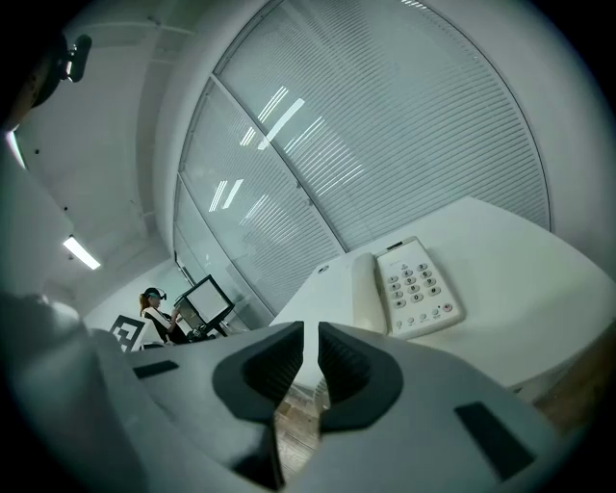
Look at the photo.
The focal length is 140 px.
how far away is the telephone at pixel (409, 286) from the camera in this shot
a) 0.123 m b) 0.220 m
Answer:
b
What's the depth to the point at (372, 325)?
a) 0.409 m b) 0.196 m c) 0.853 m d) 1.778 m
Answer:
b
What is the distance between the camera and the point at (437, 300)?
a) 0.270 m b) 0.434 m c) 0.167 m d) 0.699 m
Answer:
c
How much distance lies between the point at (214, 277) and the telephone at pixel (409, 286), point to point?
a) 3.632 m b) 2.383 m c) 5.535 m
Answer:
b
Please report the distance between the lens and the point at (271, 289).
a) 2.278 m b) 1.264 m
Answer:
b
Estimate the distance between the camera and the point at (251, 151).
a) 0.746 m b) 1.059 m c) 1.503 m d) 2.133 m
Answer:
a
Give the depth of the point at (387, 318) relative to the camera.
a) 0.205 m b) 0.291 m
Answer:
a
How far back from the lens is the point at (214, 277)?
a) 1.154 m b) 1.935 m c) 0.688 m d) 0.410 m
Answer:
b
